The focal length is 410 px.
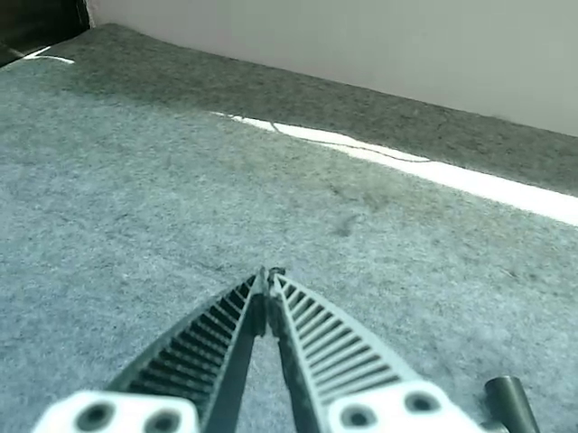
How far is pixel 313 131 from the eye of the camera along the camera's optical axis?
395mm

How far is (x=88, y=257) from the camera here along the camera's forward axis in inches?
10.76

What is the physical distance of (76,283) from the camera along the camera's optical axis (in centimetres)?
25.8

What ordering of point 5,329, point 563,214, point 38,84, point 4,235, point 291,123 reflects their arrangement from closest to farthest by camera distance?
point 5,329 → point 4,235 → point 563,214 → point 291,123 → point 38,84

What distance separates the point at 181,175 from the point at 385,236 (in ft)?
0.563

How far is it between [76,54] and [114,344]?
0.396 m

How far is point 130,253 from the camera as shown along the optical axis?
0.277 m

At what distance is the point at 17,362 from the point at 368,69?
406mm

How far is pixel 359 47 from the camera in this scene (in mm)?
438

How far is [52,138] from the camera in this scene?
0.365 metres

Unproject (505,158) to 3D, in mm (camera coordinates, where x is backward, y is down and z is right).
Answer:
(-379, -53, 200)

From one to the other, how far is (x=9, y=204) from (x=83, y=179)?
0.054 meters

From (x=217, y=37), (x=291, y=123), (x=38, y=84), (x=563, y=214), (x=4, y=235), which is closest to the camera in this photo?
(x=4, y=235)

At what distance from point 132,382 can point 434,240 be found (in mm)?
258

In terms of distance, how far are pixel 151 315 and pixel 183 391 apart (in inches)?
6.90

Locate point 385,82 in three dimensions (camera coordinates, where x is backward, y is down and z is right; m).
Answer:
(-0.451, -0.147, 0.106)

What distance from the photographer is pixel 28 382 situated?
21.3 cm

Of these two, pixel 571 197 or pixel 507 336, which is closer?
pixel 507 336

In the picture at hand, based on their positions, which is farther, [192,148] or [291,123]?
[291,123]

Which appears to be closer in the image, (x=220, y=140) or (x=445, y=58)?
(x=220, y=140)

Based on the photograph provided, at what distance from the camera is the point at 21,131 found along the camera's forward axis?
1.217 ft

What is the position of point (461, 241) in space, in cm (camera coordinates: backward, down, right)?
(-30.0, 1.9, 12.7)

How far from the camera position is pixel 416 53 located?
42.1 cm
